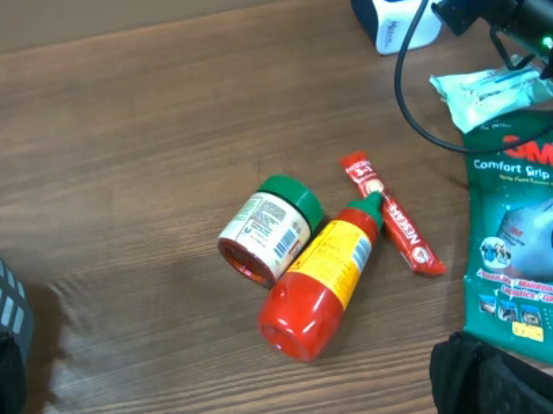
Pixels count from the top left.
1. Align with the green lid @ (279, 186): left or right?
Right.
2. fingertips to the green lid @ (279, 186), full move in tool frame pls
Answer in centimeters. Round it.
Right: 4 cm, then down: 9 cm, then forward: 29 cm.
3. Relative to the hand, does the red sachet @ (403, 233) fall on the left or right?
Right.
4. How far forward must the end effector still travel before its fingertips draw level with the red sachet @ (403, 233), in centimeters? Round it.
29 cm.
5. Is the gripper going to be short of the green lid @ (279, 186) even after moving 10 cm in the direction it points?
Yes.
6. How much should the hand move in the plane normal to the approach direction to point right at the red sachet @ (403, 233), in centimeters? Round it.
Right: 16 cm, then down: 14 cm.
